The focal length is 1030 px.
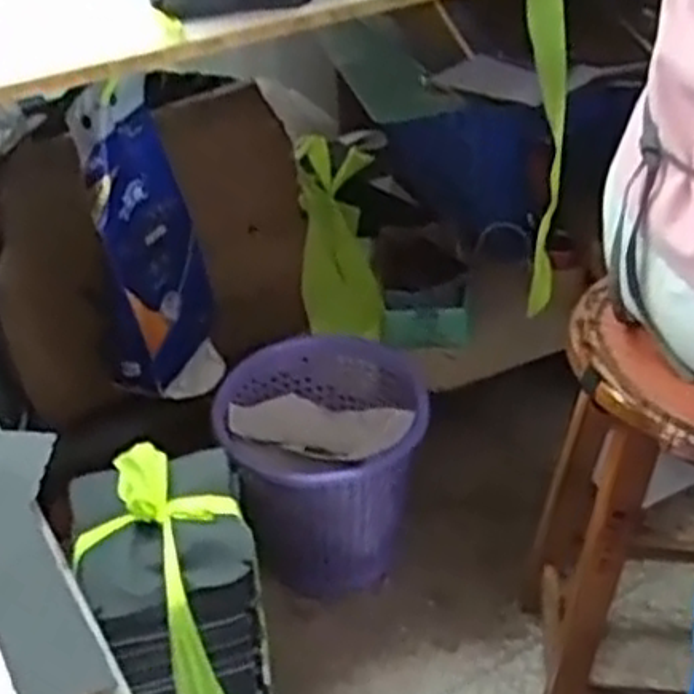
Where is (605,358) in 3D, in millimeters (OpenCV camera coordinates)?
(232, 10, 919)

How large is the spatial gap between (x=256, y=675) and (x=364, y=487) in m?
0.318

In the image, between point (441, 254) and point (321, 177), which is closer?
point (441, 254)

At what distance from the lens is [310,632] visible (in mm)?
1419

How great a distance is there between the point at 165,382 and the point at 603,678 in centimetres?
72.6

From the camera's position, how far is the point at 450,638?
4.605ft

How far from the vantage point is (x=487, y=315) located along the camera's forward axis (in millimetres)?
1590

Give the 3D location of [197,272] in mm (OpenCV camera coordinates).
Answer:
(-221, -111, 1519)

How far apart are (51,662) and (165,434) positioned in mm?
1251

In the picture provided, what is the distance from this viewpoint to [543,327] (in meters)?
1.577

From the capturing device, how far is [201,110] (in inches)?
70.31

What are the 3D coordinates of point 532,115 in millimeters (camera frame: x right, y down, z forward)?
(274, -343, 1519)

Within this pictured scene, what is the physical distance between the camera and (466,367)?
1.636 metres

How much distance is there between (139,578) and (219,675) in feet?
0.462

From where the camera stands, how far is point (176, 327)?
1.485 meters

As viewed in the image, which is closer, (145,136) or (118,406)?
(145,136)

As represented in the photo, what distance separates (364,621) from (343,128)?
4.343 feet

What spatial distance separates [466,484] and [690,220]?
2.721 feet

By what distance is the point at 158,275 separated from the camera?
4.719 ft

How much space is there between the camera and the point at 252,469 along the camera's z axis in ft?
4.233

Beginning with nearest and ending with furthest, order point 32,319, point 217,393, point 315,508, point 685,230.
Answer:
point 685,230
point 315,508
point 217,393
point 32,319

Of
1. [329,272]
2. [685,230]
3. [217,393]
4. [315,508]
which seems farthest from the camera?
[329,272]

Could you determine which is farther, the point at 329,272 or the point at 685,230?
the point at 329,272
